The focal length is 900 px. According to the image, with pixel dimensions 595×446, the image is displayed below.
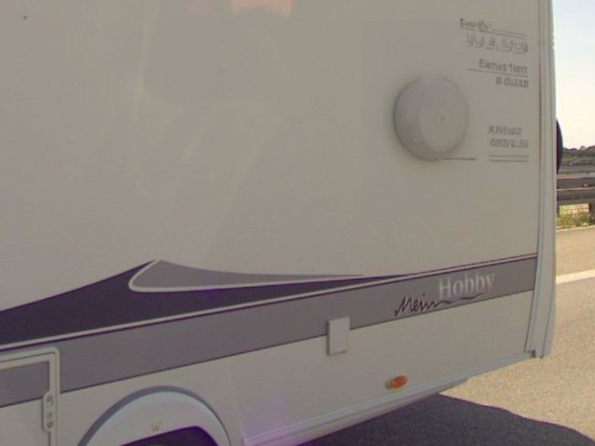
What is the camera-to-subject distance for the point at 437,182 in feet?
13.5

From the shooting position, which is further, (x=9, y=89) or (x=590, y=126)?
(x=590, y=126)

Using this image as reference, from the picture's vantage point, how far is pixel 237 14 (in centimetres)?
321

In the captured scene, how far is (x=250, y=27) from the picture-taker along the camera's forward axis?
3260 millimetres

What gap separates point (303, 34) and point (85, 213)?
3.87 feet

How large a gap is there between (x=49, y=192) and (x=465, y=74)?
2.20 m

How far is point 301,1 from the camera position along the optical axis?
345 cm

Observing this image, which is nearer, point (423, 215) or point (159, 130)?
point (159, 130)

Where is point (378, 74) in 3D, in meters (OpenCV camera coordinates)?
(0.33, -0.60, 3.79)

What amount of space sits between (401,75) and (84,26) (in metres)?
1.63

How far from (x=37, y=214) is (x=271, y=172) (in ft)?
3.24

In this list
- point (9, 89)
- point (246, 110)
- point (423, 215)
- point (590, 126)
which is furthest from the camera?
point (590, 126)

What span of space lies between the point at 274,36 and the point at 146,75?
659mm

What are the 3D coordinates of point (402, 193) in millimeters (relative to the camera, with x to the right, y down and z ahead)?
(449, -122, 3960)

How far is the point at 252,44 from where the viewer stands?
3.26 m

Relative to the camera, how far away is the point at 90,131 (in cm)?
278

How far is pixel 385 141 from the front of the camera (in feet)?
12.6

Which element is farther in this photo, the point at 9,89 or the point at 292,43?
the point at 292,43

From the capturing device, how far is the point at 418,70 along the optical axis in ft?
13.1

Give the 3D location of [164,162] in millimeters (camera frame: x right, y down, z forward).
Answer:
(-439, -191, 2956)

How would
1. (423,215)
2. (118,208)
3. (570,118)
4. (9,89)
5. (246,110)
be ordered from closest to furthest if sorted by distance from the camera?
(9,89) → (118,208) → (246,110) → (423,215) → (570,118)

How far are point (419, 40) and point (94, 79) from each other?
1.73 meters

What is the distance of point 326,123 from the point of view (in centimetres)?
358
